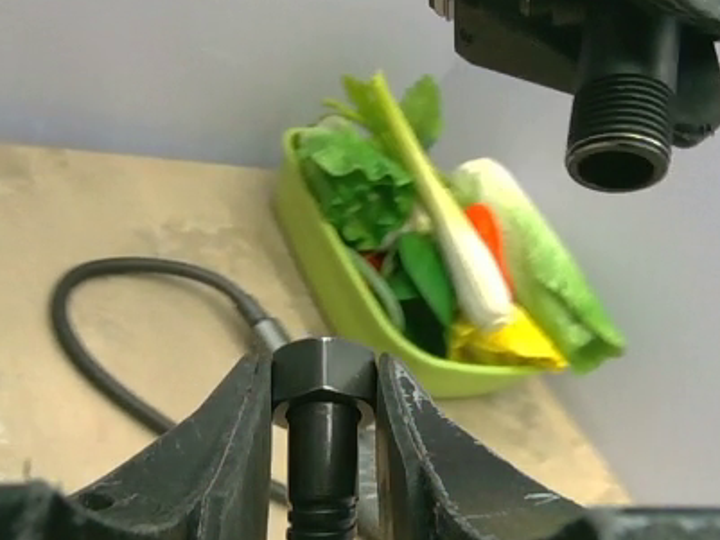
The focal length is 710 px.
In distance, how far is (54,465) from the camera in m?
0.452

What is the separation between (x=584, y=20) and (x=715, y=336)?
2.227 feet

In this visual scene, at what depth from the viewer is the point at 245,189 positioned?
816 millimetres

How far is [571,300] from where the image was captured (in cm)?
73.4

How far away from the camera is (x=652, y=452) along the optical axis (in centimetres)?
79.2

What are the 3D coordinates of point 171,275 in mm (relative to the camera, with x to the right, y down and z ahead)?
(-173, 5, 642)

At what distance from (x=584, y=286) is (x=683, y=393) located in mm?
160

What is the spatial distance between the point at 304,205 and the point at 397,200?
0.097 metres

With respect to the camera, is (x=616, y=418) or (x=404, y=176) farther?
(x=616, y=418)

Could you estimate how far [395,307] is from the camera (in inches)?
25.58

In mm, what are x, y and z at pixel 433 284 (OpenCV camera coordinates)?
(69, 14, 673)

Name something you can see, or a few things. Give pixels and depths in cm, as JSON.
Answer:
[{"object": "green tray", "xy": [361, 302], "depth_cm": 65.2}]

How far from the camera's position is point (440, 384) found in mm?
676

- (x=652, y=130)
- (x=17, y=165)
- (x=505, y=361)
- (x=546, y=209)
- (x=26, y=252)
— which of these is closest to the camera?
(x=652, y=130)

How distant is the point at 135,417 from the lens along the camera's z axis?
20.15 inches

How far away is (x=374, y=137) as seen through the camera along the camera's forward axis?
0.749 meters

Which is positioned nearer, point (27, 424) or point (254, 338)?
point (27, 424)

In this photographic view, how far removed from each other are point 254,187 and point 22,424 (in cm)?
42.9
